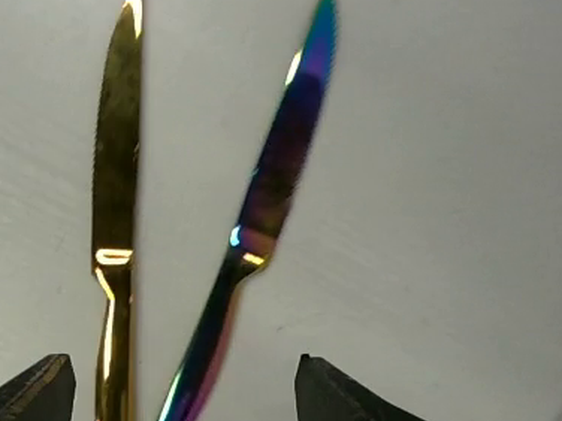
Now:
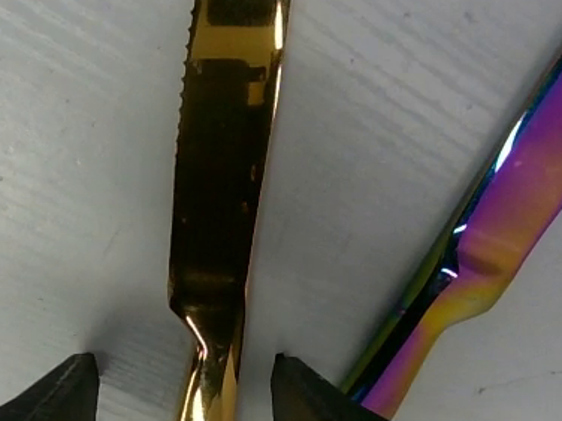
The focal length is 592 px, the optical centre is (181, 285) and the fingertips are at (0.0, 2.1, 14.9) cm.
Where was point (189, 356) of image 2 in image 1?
[103, 310]
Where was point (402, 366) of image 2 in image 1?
[225, 315]
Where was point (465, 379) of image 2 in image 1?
[266, 320]
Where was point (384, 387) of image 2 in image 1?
[218, 333]
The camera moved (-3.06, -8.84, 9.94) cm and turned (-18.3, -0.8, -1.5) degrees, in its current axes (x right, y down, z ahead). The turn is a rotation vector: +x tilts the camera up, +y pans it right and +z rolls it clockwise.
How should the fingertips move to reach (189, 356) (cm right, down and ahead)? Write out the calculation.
Match in image 1: (103, 310)
Lens distortion: small
Without the rotation = (103, 310) rotated by (18.3, 0.8, 1.5) degrees = (110, 115)
Parallax in y = 115 - 356 = -241 px
Pixels from centre = 115 - 285 = -170 px
Depth = (focal length * move down - pixels from centre * move ahead) / parallax = (592 * (-8.84) - (-170) * 9.94) / (-241) = (-5233.28 - (-1689.8)) / (-241) = -3543.48 / (-241) = 14.7 cm
Right of the camera = (x - centre x) * depth / focal length = (189 - 181) * 14.7 / 592 = 0.2 cm
Down from the camera = (y - centre y) * depth / focal length = (356 - 285) * 14.7 / 592 = 1.8 cm
From the fingertips = (right, down, depth) - fingertips = (0.2, 1.8, 14.7) - (0.0, 2.1, 14.9) = (0.2, -0.3, -0.2) cm
Between the fingers? yes
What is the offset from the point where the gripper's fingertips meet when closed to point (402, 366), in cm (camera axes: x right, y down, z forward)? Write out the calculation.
Match in image 1: (225, 315)
Lens distortion: small
Without the rotation = (225, 315) rotated by (18.3, 0.8, 1.5) degrees = (237, 123)
Parallax in y = 123 - 366 = -243 px
Pixels from centre = 123 - 285 = -162 px
Depth = (focal length * move down - pixels from centre * move ahead) / parallax = (592 * (-8.84) - (-162) * 9.94) / (-243) = (-5233.28 - (-1610.28)) / (-243) = -3623 / (-243) = 14.9 cm
Right of the camera = (x - centre x) * depth / focal length = (402 - 181) * 14.9 / 592 = 5.6 cm
Down from the camera = (y - centre y) * depth / focal length = (366 - 285) * 14.9 / 592 = 2.0 cm
From the fingertips = (right, down, depth) - fingertips = (5.6, 2.0, 14.9) - (0.0, 2.1, 14.9) = (5.6, -0.1, 0.0) cm
Between the fingers? no
